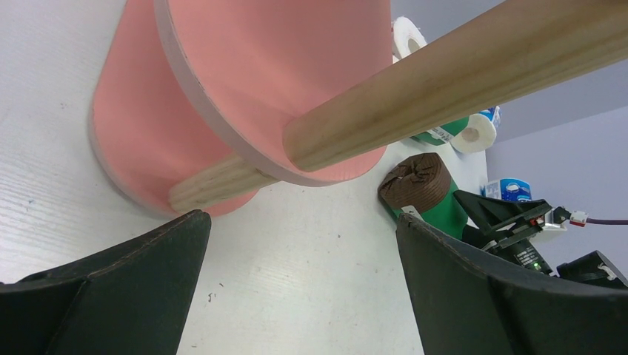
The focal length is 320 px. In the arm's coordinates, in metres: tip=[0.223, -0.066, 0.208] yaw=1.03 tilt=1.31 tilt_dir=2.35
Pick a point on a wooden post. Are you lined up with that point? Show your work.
Wooden post: at (535, 42)
Going straight down, the gripper lands at: (157, 251)
Offset right in the image: about -0.003 m
Offset up in the image: about 0.033 m
Image right, in the arm's axes = (cos(yaw), sin(yaw)) = (cos(1.03), sin(1.03)) = (0.515, 0.857)
Image up, in the arm's axes = (-sin(yaw), cos(yaw)) = (-0.857, 0.515)
Move = offset right * image right + offset up * image up = -0.003 * (0.515, 0.857) + 0.033 * (-0.857, 0.515) = (-0.030, 0.014) m
Target = tip + move = (0.223, -0.066) + (-0.030, 0.014) = (0.193, -0.052) m
Distance to move = sqrt((-0.030)^2 + 0.014^2) = 0.033 m
Lined up (within 0.02 m)? 0.033 >= 0.02, so no
